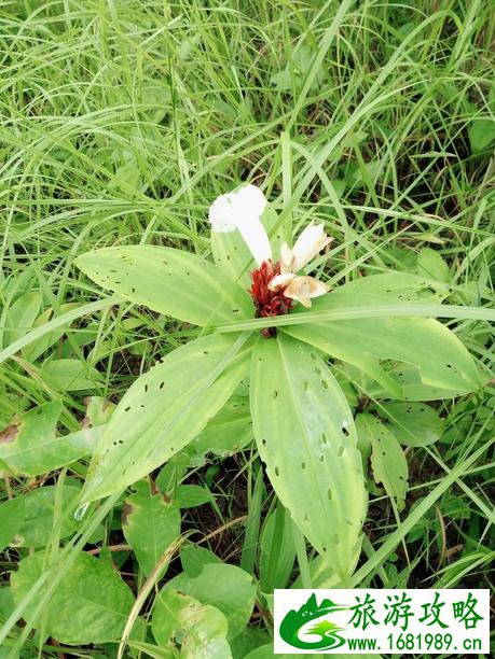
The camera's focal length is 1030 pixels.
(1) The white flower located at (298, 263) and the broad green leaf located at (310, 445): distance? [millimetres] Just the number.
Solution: 152
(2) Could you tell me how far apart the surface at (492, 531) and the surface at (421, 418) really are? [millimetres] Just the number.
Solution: 135
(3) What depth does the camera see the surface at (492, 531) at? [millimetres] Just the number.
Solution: 999
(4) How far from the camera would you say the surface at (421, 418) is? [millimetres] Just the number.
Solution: 979
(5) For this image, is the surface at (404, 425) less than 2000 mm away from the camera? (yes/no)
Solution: yes
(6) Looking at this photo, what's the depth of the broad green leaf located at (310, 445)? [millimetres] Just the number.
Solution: 740
